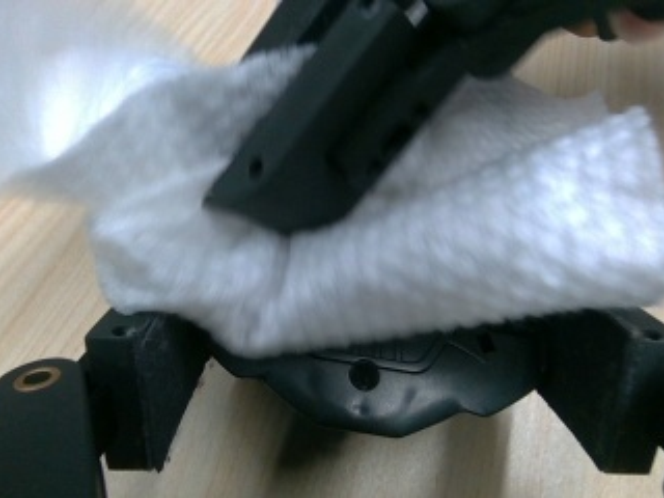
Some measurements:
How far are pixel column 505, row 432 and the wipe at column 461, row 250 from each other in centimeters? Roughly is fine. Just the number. 7
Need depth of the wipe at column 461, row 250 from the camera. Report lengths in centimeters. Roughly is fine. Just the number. 6
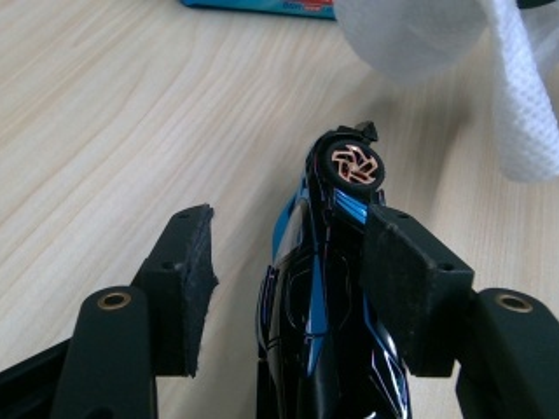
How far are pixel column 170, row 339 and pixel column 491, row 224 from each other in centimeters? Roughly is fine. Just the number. 20
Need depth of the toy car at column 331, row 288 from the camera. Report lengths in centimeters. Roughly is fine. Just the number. 10
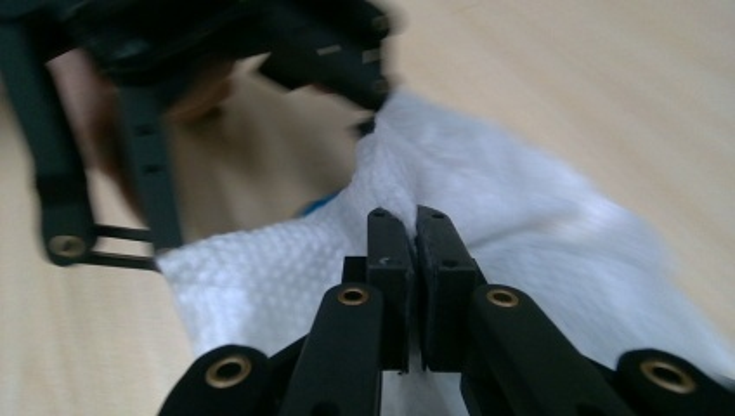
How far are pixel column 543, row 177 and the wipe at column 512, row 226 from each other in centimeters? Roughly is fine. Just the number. 4
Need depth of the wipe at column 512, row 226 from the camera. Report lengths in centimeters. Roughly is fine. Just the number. 13
